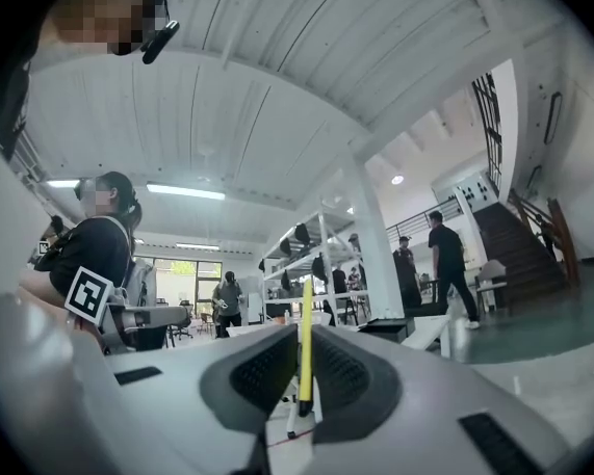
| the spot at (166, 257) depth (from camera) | 4.5 metres |
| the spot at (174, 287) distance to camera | 4.3 metres |
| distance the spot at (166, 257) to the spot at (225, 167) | 4.4 metres |
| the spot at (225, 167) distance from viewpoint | 2.1 metres |
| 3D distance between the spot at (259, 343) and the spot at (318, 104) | 1.8 metres |
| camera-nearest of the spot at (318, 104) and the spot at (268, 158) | The spot at (318, 104) |
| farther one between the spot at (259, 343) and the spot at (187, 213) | The spot at (187, 213) |
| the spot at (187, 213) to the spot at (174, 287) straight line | 3.0 metres |
